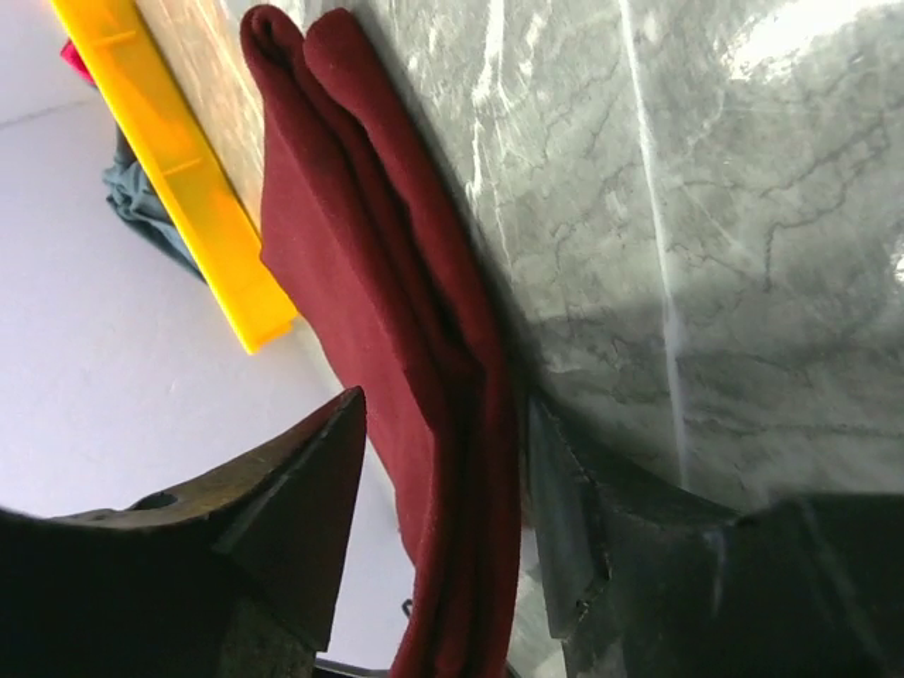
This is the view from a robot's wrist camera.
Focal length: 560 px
the cloth near [365, 240] lateral offset from jaws: left: 0.018 m
the cloth near [365, 240] depth from viewpoint: 0.132 m
